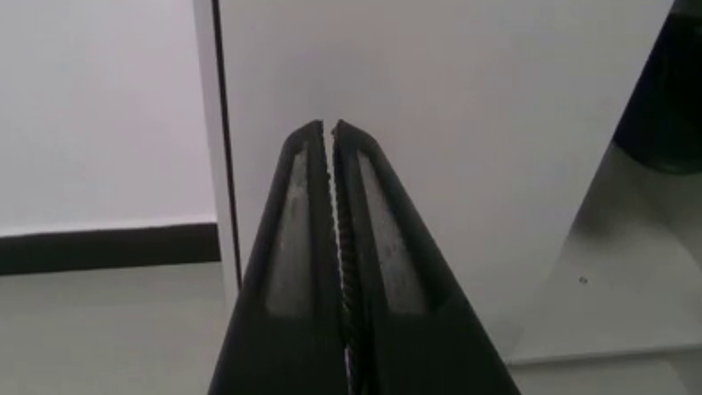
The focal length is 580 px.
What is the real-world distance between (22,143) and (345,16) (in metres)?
0.460

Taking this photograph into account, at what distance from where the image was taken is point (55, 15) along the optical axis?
0.487 m

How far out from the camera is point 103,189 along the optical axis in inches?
24.79

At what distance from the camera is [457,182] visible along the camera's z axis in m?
0.355

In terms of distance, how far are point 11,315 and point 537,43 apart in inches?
25.08

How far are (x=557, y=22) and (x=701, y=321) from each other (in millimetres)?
409

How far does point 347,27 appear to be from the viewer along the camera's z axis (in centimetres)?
26.6

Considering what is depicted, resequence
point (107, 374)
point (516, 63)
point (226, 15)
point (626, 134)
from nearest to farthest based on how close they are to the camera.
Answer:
point (226, 15) < point (516, 63) < point (626, 134) < point (107, 374)

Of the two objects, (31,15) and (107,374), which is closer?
(31,15)

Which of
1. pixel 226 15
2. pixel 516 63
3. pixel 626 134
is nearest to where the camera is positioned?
pixel 226 15

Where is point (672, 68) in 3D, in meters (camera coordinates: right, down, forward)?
(0.256, -0.105, 0.494)

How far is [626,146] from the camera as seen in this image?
433 millimetres

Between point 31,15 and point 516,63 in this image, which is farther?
point 31,15

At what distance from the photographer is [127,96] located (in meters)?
0.556

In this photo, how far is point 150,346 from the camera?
64.0 centimetres

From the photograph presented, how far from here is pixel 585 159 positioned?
36.6 cm

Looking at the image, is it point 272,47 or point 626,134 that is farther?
point 626,134

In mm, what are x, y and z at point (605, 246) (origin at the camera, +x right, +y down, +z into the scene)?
(256, 49, 631)

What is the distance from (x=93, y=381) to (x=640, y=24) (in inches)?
23.29

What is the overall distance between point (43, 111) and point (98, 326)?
256 mm

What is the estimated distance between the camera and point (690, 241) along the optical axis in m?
0.627

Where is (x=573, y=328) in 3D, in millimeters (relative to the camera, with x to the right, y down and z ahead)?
(198, 117, 562)
